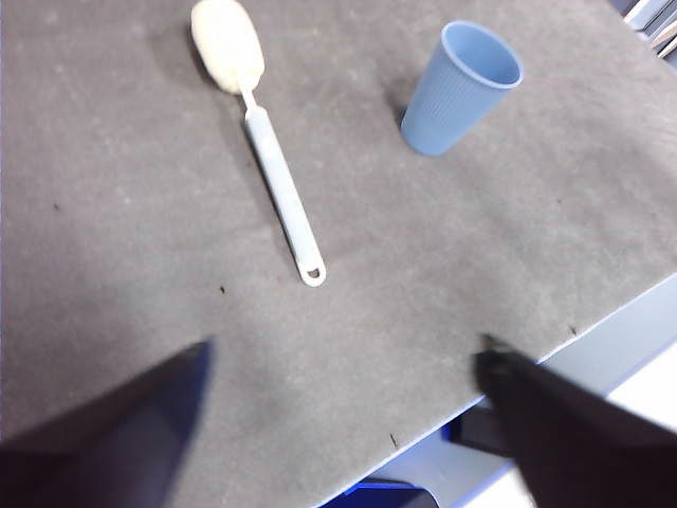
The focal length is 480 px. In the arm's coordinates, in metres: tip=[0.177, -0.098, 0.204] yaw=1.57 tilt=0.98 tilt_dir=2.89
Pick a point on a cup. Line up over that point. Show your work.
Cup: pixel (447, 100)
Going straight down, the gripper lands at: (234, 484)
Gap right in the picture: about 0.144 m
Gap up in the picture: about 0.310 m
Picture right, in the arm's axes = (cos(yaw), sin(yaw)) = (cos(1.57), sin(1.57)) = (0.001, 1.000)
Picture up, in the arm's axes = (-sin(yaw), cos(yaw)) = (-1.000, 0.001)
Move = gap right * picture right + gap up * picture up = 0.144 * (0.001, 1.000) + 0.310 * (-1.000, 0.001) = (-0.310, 0.144) m
New position = tip + move = (0.177, -0.098) + (-0.310, 0.144) = (-0.133, 0.046) m
Distance to move = sqrt((-0.310)^2 + 0.144^2) = 0.342 m
Lined up to begin with (within 0.02 m)? 0.342 >= 0.02, so no
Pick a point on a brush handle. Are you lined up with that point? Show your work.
Brush handle: pixel (259, 127)
Going straight down, the gripper lands at: (234, 484)
Gap right in the picture: about -0.014 m, after correcting for the viewing angle (in raw pixels, the point is right of the landing spot)
Gap up in the picture: about 0.265 m
Picture right, in the arm's axes = (cos(yaw), sin(yaw)) = (cos(1.57), sin(1.57)) = (0.001, 1.000)
Picture up, in the arm's axes = (-sin(yaw), cos(yaw)) = (-1.000, 0.001)
Move = gap right * picture right + gap up * picture up = -0.014 * (0.001, 1.000) + 0.265 * (-1.000, 0.001) = (-0.265, -0.014) m
New position = tip + move = (0.177, -0.098) + (-0.265, -0.014) = (-0.088, -0.112) m
Distance to move = sqrt((-0.265)^2 + (-0.014)^2) = 0.265 m
Lined up (within 0.02 m)? 0.265 >= 0.02, so no
